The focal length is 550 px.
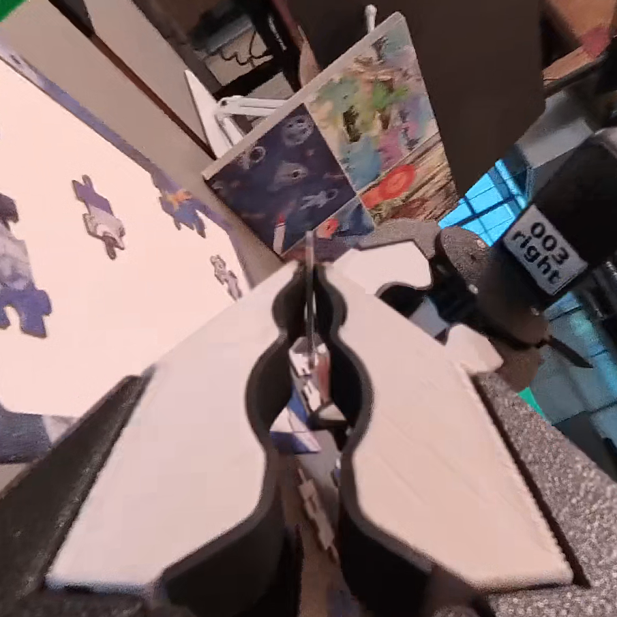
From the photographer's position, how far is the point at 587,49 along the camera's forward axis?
4.49 m

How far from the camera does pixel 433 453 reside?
7.9cm

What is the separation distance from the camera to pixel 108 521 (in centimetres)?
7.0

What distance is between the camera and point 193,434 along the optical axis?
83 mm

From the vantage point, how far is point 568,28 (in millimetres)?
4703

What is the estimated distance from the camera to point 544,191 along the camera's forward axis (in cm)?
25.6

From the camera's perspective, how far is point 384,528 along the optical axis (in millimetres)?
69
